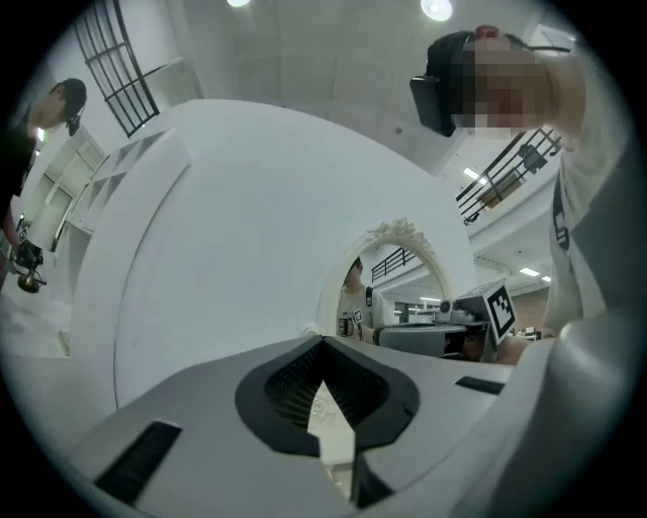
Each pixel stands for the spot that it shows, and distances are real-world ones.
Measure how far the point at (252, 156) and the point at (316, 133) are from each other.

distance from the point at (252, 156) to the point at (316, 133) is roughly 45.5 cm

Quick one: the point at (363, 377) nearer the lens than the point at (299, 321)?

Yes.

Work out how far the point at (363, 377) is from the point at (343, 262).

The distance from the point at (363, 377) to the point at (343, 262) is 44.4 cm.

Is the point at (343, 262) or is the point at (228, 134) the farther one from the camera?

Between the point at (228, 134) and the point at (343, 262), the one that lies farther from the camera is the point at (228, 134).

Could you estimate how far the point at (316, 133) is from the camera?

The point at (316, 133) is at a depth of 84.4 cm.

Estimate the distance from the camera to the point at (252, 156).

The point at (252, 156) sits 72.4 cm from the camera.

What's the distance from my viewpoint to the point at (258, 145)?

Along the camera's viewing axis, the point at (258, 145) is 76.8 cm out.

